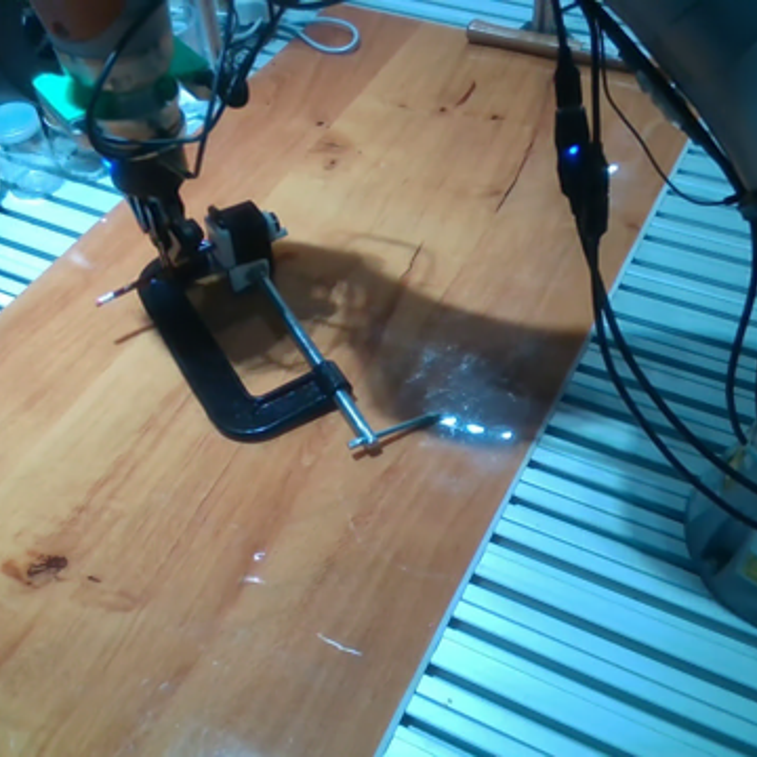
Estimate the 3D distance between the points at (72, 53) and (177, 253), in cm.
22.4
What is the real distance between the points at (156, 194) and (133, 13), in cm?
18.7
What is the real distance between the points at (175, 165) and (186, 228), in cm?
6.1
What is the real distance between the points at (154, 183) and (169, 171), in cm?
1.8
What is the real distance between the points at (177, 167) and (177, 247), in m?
0.078
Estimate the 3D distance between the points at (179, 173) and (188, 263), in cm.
11.6
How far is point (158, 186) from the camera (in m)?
0.911
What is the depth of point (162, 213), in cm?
93.6
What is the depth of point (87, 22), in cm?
76.1
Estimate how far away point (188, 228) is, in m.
0.935
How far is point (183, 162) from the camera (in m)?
0.924
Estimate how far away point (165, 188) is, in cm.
91.5
